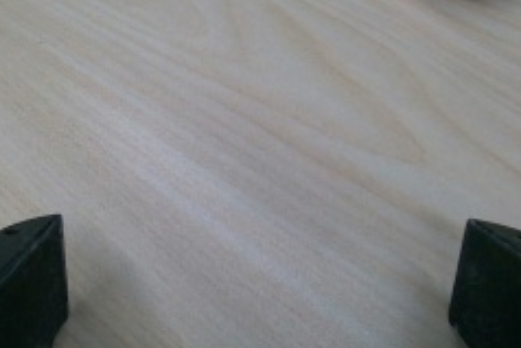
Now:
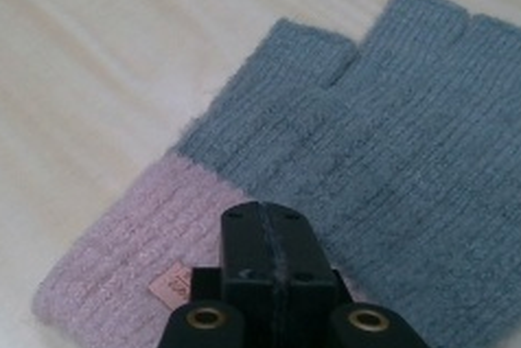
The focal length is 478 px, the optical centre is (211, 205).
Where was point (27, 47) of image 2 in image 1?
out of view
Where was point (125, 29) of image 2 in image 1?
out of view
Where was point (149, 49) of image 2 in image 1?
out of view
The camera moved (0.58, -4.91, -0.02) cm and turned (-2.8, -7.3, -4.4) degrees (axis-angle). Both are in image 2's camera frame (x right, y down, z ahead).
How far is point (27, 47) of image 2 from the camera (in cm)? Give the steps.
Match in image 1: out of view, so can't triangulate
Depth by eye ≈ 16.9 cm
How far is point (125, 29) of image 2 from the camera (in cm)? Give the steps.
Match in image 1: out of view, so can't triangulate
Depth by eye ≈ 16.9 cm
